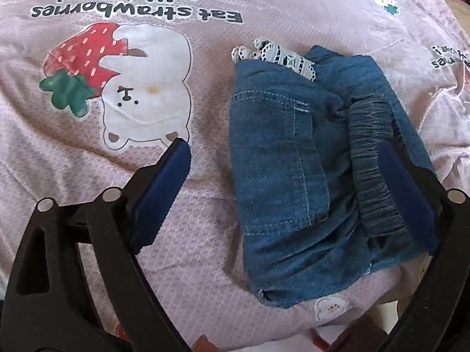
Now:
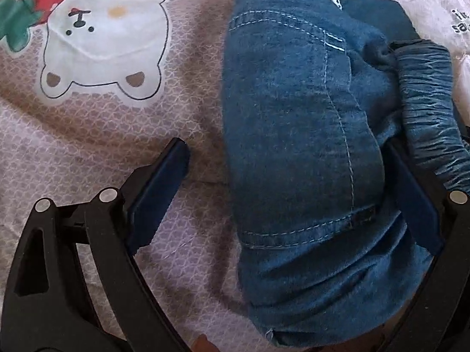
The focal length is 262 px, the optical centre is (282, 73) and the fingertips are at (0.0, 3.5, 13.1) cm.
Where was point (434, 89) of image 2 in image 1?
[374, 132]
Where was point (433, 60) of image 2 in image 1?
[374, 111]
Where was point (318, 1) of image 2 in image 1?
[290, 78]
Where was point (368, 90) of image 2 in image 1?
[325, 137]
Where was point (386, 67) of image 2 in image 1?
[341, 119]
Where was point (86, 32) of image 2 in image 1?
[133, 104]
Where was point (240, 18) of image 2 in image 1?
[238, 95]
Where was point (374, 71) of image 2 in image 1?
[330, 124]
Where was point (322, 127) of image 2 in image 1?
[288, 163]
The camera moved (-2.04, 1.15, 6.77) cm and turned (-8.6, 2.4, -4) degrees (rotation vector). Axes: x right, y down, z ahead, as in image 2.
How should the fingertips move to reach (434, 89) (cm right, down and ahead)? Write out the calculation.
In image 1: (374, 132)
Lens distortion: too large to triangulate
Estimated depth ≈ 11.7 cm
Right of the camera ≈ 7.7 cm
Down from the camera ≈ 0.8 cm
Offset = (right, down, depth) − fingertips = (7.7, 0.8, 11.7) − (0.0, 3.5, 13.1) = (7.7, -2.7, -1.4) cm
Would closing now pinch that exact spot? no
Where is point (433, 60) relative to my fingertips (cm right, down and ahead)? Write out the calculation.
In image 1: (374, 111)
Lens distortion: too large to triangulate
Estimated depth ≈ 12.4 cm
Right of the camera ≈ 8.1 cm
Down from the camera ≈ -0.7 cm
Offset = (right, down, depth) − fingertips = (8.1, -0.7, 12.4) − (0.0, 3.5, 13.1) = (8.1, -4.2, -0.7) cm
Would closing now pinch that exact spot? no
